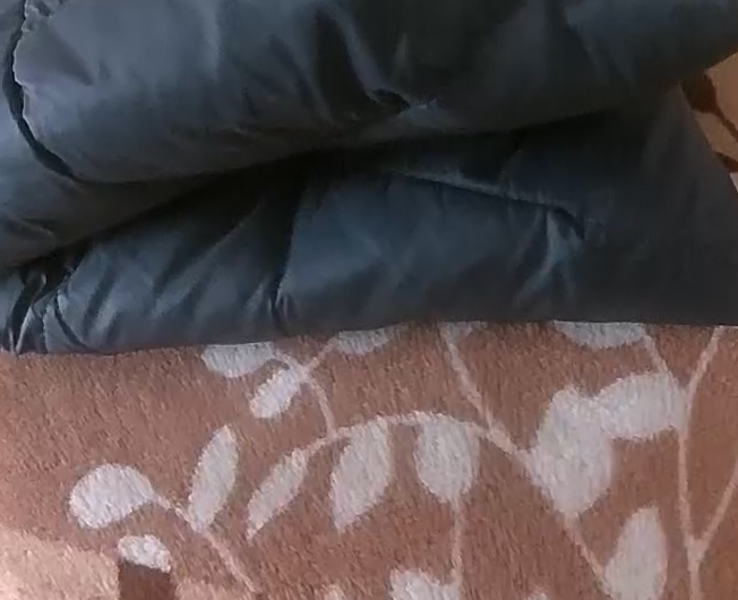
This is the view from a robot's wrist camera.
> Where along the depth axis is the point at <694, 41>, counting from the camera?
Approximately 0.097m
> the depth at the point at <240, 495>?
Approximately 0.171m
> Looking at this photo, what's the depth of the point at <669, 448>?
Approximately 0.144m
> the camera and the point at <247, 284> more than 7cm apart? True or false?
True
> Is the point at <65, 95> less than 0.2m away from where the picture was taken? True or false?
True
